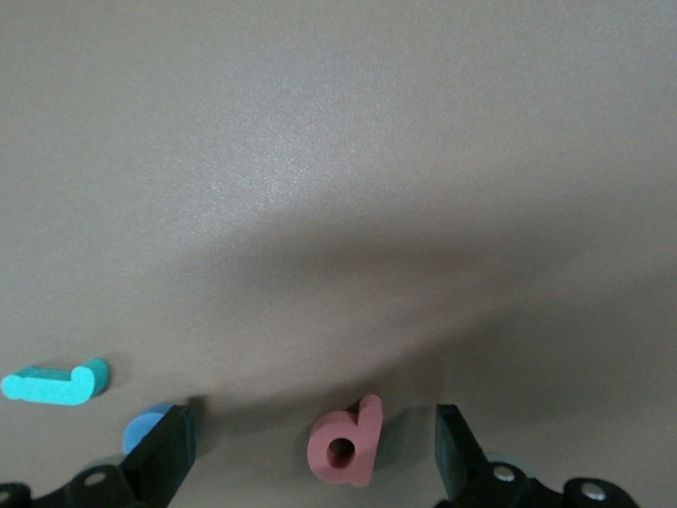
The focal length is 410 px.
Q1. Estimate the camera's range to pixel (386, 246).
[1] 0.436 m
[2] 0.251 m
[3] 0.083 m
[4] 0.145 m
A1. 4

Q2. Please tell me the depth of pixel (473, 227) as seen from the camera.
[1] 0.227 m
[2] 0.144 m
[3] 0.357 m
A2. 2

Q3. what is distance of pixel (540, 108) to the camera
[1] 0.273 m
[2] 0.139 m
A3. 2

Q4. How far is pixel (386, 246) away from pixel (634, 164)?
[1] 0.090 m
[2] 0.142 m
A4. 1

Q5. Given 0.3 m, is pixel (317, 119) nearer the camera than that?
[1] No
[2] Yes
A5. 2

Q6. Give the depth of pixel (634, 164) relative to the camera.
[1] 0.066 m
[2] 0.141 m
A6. 2

